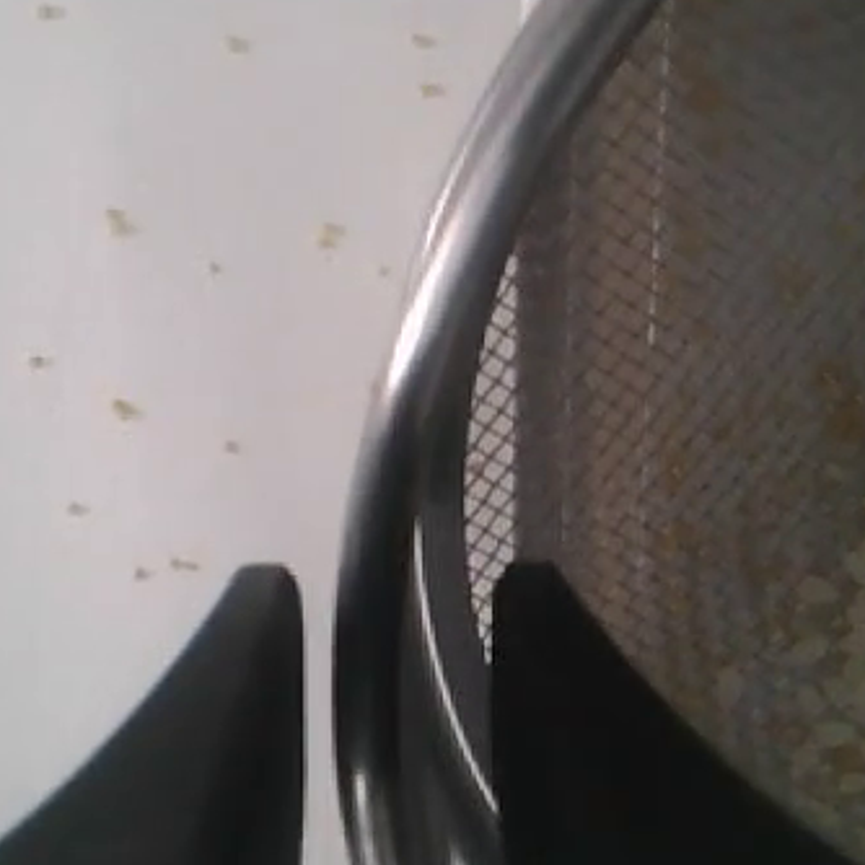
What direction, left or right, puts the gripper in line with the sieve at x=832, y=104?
right
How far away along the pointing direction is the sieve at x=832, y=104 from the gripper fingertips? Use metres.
0.048
